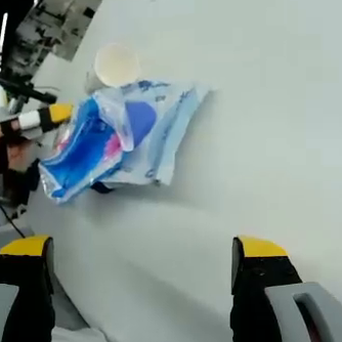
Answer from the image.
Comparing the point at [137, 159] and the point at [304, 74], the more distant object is the point at [137, 159].
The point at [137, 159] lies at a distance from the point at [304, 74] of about 15.7 cm.
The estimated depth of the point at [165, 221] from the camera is 19.4 cm.
